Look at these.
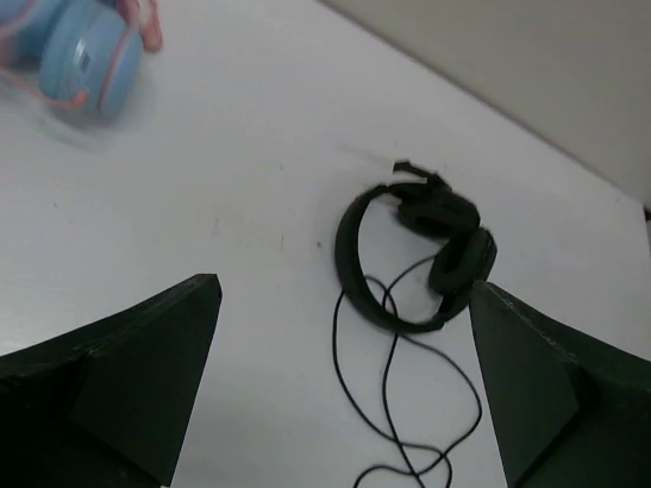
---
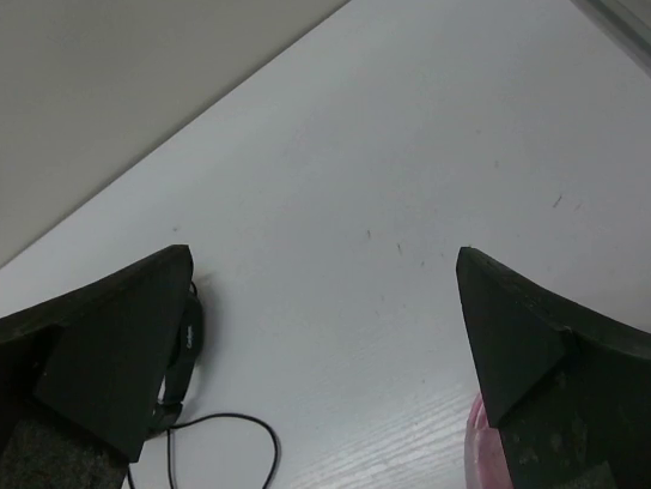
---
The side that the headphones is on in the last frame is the left.
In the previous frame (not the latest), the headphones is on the right.
